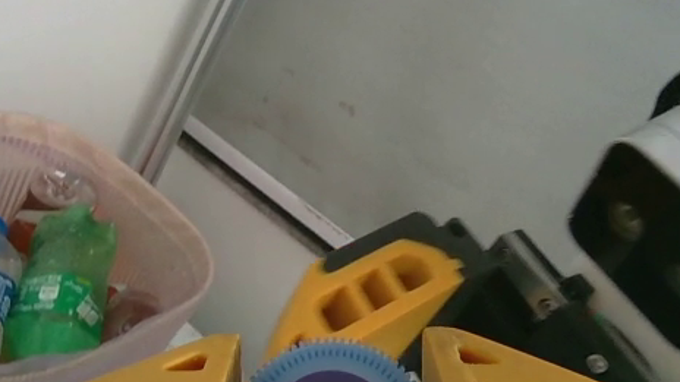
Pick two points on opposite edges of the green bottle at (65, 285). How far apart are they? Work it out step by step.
Actual size ≈ 5.7 cm
Edges: (22, 278), (108, 292)
Size in the image = √((108 - 22)² + (292 - 278)²) = 87 px
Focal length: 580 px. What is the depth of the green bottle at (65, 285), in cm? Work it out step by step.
Distance = focal length · actual size / size in the image = 580 · 5.7 / 87 = 38.0 cm
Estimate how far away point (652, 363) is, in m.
0.160
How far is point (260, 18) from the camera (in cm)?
85.4
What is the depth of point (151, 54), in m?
0.841
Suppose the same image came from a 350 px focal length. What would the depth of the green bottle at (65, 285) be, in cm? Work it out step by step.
Distance = focal length · actual size / size in the image = 350 · 5.7 / 87 = 22.9 cm
